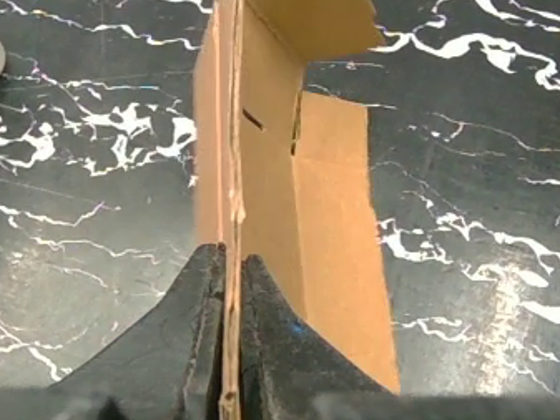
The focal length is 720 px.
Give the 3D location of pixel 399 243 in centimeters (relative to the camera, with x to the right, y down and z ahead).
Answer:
(6.4, 1.8, 39.2)

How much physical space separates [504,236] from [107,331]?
216mm

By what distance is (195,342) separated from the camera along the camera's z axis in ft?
0.309

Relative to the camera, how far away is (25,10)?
0.450m

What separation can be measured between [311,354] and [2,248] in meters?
0.333

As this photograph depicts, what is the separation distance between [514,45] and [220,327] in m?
0.386

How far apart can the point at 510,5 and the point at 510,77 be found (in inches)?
2.17

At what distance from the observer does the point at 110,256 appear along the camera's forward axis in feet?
1.263

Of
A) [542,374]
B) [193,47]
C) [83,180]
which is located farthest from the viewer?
[193,47]

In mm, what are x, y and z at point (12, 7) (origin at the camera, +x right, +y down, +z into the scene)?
(-174, -131, 451)

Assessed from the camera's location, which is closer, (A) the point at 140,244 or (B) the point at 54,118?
(A) the point at 140,244

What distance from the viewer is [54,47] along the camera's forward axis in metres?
0.439

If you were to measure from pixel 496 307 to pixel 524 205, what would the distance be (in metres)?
0.063

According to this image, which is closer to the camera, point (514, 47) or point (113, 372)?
point (113, 372)

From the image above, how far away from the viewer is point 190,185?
1.321 ft

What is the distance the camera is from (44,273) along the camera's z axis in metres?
0.380

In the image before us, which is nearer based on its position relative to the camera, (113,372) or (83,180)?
(113,372)

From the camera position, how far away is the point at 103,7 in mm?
452

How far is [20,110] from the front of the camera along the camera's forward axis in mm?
420

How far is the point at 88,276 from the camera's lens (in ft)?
1.247

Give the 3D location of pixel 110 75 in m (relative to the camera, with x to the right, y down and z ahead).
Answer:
(-0.104, -0.082, 0.432)

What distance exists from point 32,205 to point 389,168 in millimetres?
202

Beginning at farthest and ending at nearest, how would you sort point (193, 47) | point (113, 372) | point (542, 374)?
point (193, 47)
point (542, 374)
point (113, 372)
